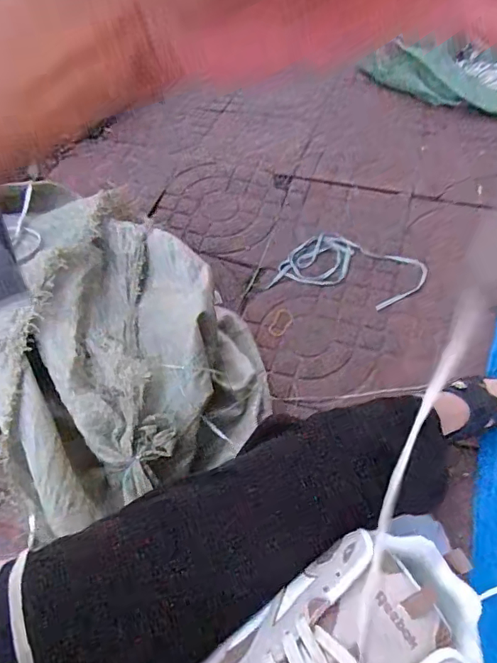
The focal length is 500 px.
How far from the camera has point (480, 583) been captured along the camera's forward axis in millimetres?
613

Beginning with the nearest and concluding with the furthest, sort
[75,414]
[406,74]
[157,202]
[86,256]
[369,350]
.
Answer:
[75,414]
[86,256]
[369,350]
[157,202]
[406,74]

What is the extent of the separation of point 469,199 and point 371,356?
433mm

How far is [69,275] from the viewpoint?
0.713m

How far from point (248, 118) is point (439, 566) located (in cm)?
113.3

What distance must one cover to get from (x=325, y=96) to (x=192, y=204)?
51.7 centimetres

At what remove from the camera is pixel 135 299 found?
0.778m

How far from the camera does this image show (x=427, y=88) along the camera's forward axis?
4.063 feet

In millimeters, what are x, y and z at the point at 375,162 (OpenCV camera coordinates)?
(279, -370, 1089)

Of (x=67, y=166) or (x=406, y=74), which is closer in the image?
(x=67, y=166)

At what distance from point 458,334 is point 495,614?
1.315ft

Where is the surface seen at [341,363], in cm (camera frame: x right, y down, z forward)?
(15.2, 5.3, 81.8)

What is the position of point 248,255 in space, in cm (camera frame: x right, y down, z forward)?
(0.1, -14.6, 95.5)

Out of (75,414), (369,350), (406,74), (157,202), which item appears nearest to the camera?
(75,414)

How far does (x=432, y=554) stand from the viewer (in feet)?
1.183

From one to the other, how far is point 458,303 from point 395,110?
0.652 metres

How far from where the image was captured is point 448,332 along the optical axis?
32.15 inches

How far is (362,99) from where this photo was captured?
1.286 meters

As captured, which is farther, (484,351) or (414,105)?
(414,105)

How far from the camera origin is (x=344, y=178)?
1056 mm

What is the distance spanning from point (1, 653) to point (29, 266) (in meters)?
0.512

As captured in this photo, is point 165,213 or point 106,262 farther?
point 165,213

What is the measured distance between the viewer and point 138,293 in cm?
78.1
